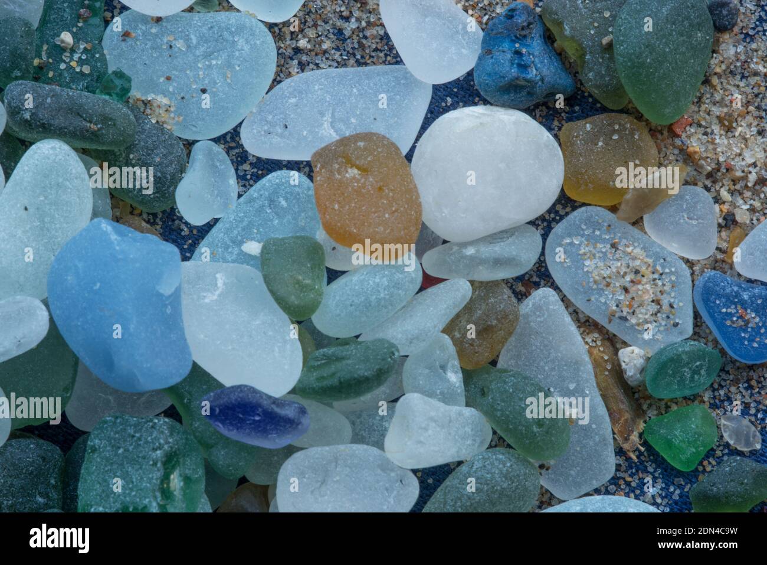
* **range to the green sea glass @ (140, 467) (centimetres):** 13.9
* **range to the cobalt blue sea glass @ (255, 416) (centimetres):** 14.0
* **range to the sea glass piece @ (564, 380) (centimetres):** 15.4
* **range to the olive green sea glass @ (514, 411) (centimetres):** 14.6
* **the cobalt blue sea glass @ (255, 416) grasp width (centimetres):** 0.7
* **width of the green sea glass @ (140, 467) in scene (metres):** 0.016
